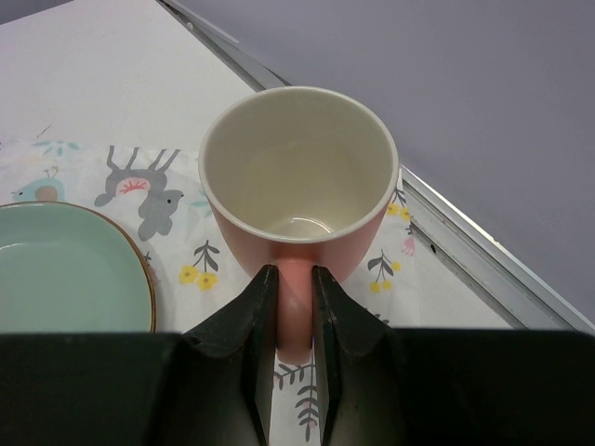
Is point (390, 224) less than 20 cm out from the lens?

no

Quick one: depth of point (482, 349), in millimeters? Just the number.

32

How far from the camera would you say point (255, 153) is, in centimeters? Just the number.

18.0

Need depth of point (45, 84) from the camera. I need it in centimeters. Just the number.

36.7

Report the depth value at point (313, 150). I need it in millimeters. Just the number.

186

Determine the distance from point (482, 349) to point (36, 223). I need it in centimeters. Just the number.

32.6

